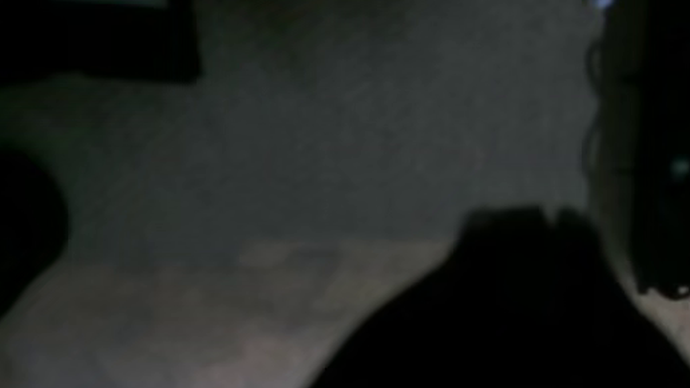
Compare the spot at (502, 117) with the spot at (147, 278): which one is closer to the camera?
It's the spot at (502, 117).
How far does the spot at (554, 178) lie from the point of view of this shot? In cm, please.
Approximately 67.1cm.
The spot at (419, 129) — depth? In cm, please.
Somewhere near 67.8cm.
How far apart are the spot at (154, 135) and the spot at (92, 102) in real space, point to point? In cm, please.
Around 5.7cm.
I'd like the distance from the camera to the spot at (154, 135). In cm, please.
Maybe 74.4cm.
